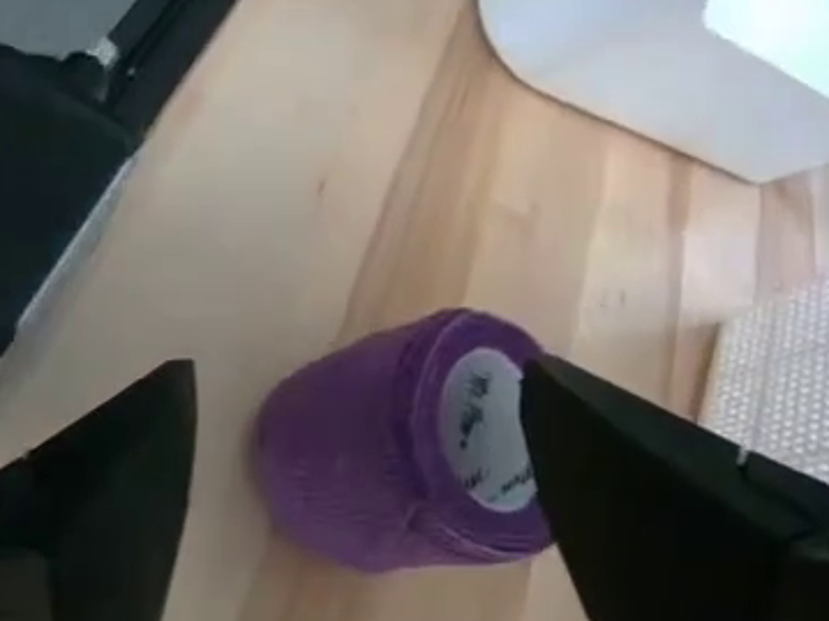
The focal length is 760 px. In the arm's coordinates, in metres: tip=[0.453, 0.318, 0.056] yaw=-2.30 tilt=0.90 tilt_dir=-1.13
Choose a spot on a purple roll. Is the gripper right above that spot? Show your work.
Purple roll: at (405, 437)
Where the gripper would land: (220, 478)
Error right in the image ≈ 0.014 m
Error up in the image ≈ -0.001 m
Image right, in the arm's axes = (cos(yaw), sin(yaw)) = (cos(-2.30), sin(-2.30)) = (-0.666, -0.746)
Image up, in the arm's axes = (-sin(yaw), cos(yaw)) = (0.746, -0.666)
Move = error right × image right + error up × image up = 0.014 × (-0.666, -0.746) + (-0.001) × (0.746, -0.666) = (-0.010, -0.010) m
Target = tip + move = (0.453, 0.318) + (-0.010, -0.010) = (0.443, 0.308) m
Distance to move = √((-0.010)² + (-0.010)²) = 0.014 m
Lined up (within 0.02 m)? 0.014 < 0.02, so yes
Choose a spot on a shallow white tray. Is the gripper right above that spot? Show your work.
Shallow white tray: at (700, 1)
Where the gripper would land: (220, 478)
Error right in the image ≈ 0.117 m
Error up in the image ≈ 0.136 m
Image right, in the arm's axes = (cos(yaw), sin(yaw)) = (cos(-2.30), sin(-2.30)) = (-0.666, -0.746)
Image up, in the arm's axes = (-sin(yaw), cos(yaw)) = (0.746, -0.666)
Move = error right × image right + error up × image up = 0.117 × (-0.666, -0.746) + 0.136 × (0.746, -0.666) = (0.024, -0.178) m
Target = tip + move = (0.453, 0.318) + (0.024, -0.178) = (0.477, 0.140) m
Distance to move = √(0.024² + (-0.178)²) = 0.180 m
Lined up (within 0.02 m)? 0.180 ≥ 0.02, so no
